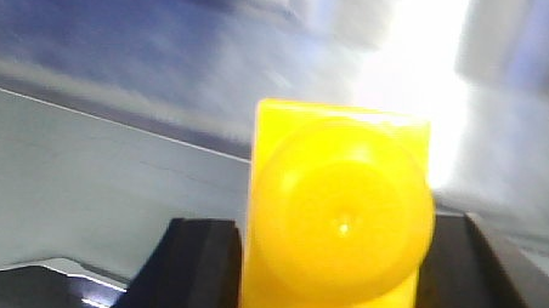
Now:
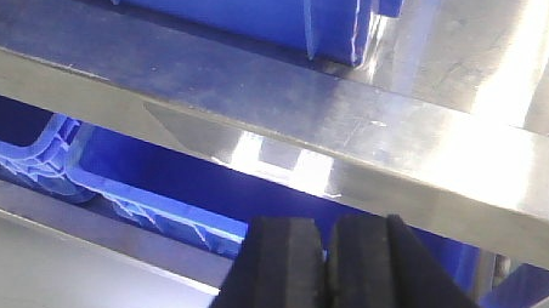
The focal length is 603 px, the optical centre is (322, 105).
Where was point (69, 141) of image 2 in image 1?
out of view
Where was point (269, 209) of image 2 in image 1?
hidden
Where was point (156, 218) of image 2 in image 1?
hidden
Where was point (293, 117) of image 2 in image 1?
[162, 73]
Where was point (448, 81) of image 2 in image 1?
out of view
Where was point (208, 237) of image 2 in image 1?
hidden
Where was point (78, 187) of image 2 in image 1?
out of view
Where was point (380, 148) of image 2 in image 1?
hidden
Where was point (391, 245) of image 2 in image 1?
on the gripper
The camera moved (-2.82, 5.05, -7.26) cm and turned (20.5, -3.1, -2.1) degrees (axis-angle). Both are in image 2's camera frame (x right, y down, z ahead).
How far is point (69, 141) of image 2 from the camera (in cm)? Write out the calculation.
Same point in image 1: out of view, so can't triangulate
Depth by eye ~ 65.4 cm
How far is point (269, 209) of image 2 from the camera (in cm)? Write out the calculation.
Same point in image 1: hidden, so can't triangulate
Depth by eye ~ 82.2 cm
